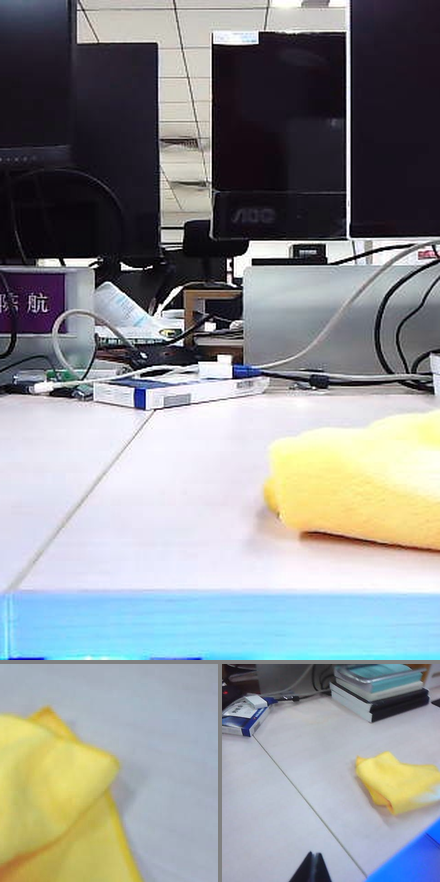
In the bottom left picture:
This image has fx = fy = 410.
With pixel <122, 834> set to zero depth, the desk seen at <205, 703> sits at 9.5 cm.
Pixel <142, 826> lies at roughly 27.5 cm from the camera.
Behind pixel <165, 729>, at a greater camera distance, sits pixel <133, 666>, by 5.3 cm.
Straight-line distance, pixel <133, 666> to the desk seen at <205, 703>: 7.8 cm.
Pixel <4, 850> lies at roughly 20.0 cm from the camera.
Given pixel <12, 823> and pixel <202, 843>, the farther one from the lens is pixel <202, 843>.
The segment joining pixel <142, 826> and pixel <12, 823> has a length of 9.6 cm.
